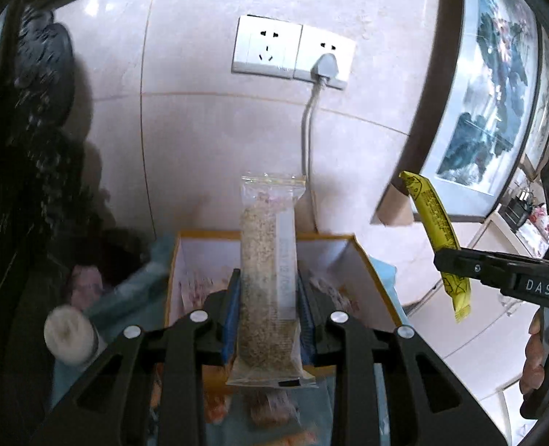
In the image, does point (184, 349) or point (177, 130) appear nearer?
point (184, 349)

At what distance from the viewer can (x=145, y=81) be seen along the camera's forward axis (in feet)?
0.749

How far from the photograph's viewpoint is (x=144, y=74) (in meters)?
0.221

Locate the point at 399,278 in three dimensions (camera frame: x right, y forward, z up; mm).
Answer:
(489, 760, -217)

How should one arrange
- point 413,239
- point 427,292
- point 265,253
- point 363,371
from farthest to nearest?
point 427,292 → point 413,239 → point 265,253 → point 363,371

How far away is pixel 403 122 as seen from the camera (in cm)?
34.4

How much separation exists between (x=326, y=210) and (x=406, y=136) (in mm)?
231

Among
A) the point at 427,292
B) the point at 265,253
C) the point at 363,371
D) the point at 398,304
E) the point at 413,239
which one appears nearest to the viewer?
the point at 363,371

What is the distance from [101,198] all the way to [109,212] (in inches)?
1.33

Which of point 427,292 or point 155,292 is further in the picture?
point 427,292

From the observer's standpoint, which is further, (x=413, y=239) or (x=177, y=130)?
(x=413, y=239)

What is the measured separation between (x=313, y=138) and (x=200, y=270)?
0.305 metres

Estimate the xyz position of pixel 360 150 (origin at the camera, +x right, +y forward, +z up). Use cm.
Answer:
(15.8, 37.2, 13.1)

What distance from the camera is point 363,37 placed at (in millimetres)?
235

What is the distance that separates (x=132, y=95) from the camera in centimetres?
23.4

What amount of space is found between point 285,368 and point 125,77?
37.2 cm

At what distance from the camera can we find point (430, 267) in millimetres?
792

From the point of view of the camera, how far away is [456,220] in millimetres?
545

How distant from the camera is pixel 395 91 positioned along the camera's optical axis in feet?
0.990

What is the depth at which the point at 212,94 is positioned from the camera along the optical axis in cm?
26.8

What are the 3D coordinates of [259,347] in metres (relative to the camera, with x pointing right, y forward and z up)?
(-0.007, 0.099, -0.062)

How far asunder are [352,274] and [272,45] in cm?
41.6

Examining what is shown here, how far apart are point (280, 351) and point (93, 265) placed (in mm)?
406
